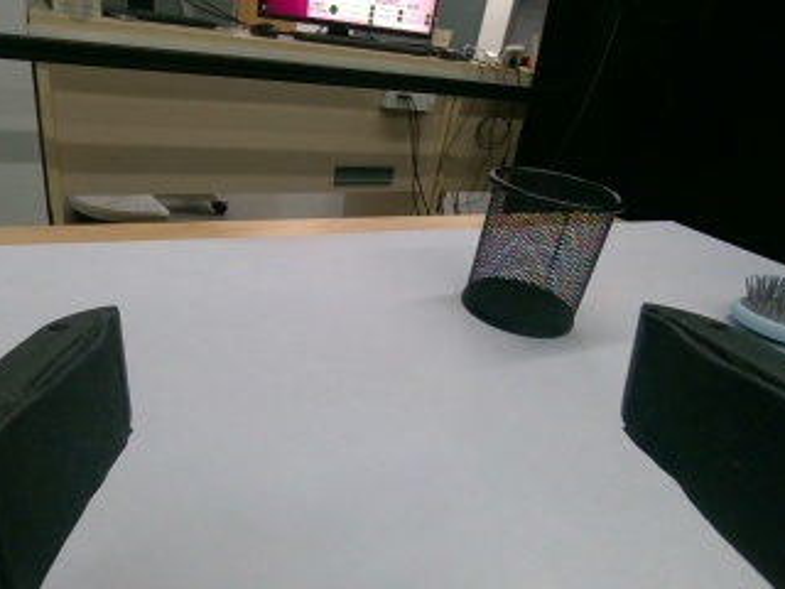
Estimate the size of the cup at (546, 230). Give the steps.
True size ~ 12.7 cm
Edges: (522, 335), (561, 172)
Apparent size = sqrt((561 - 522)**2 + (335 - 172)**2) = 168 px
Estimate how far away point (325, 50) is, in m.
1.46
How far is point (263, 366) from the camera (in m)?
0.30
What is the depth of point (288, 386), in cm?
28.9
